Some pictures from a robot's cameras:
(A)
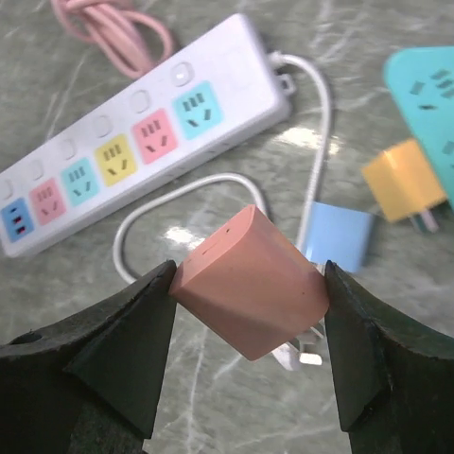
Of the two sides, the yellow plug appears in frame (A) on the right.
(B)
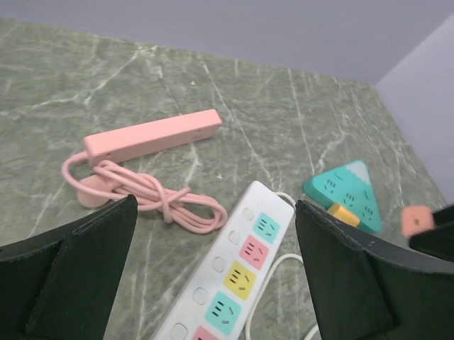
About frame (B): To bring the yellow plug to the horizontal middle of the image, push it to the left.
